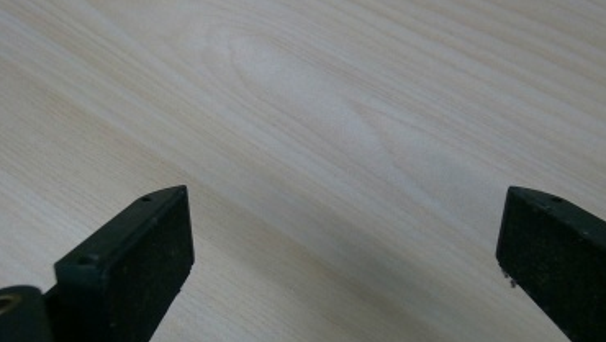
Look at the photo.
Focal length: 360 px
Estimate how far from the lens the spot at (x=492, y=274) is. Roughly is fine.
about 15cm
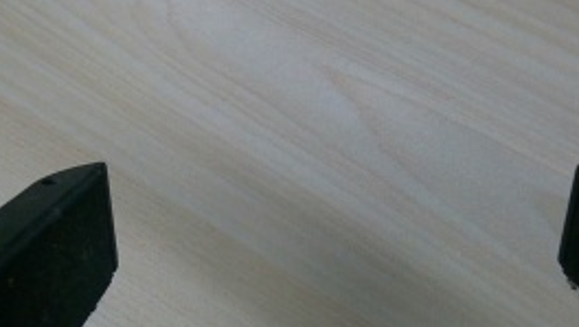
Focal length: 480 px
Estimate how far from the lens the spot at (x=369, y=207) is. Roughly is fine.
about 16cm
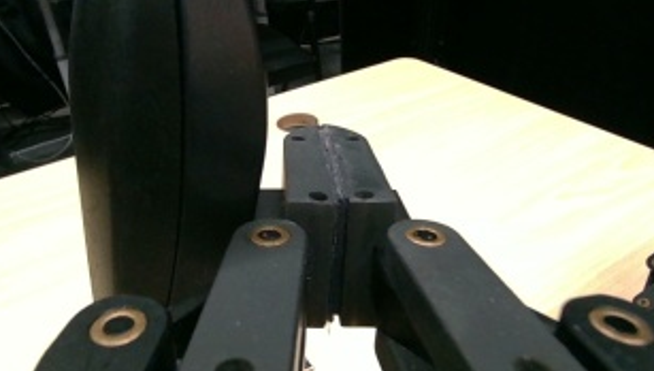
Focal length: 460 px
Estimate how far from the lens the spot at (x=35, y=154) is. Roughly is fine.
about 168cm
